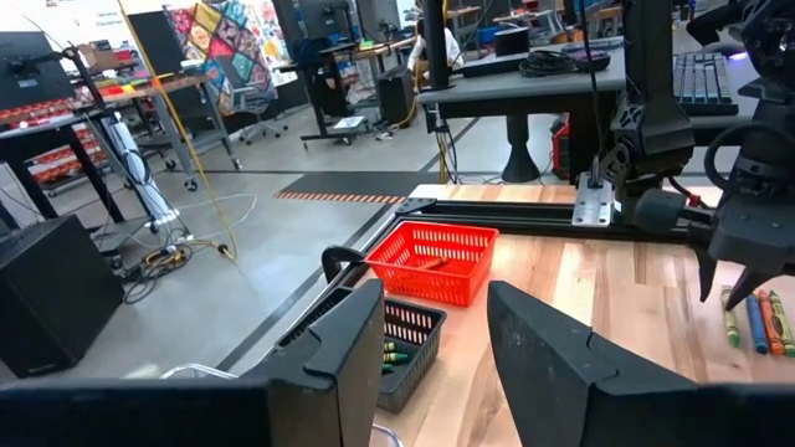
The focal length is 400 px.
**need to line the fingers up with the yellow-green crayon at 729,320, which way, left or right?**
right

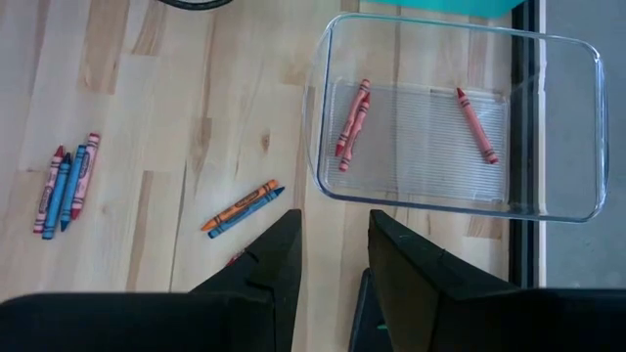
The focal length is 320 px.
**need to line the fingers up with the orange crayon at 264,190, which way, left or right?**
left

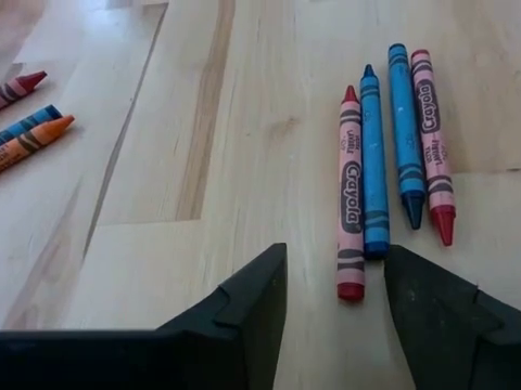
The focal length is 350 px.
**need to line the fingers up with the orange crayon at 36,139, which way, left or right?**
left

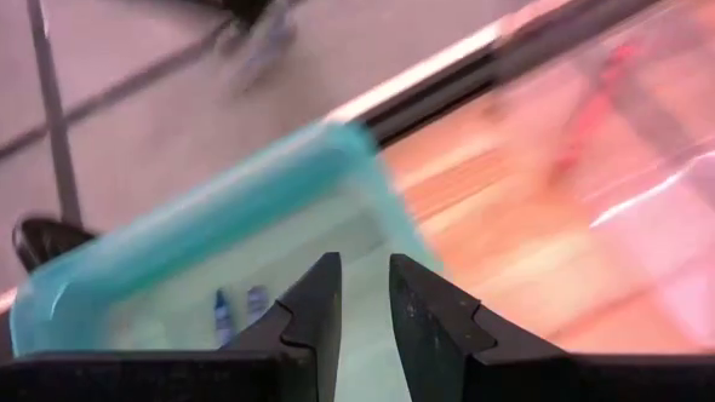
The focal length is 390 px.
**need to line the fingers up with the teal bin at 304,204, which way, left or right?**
left

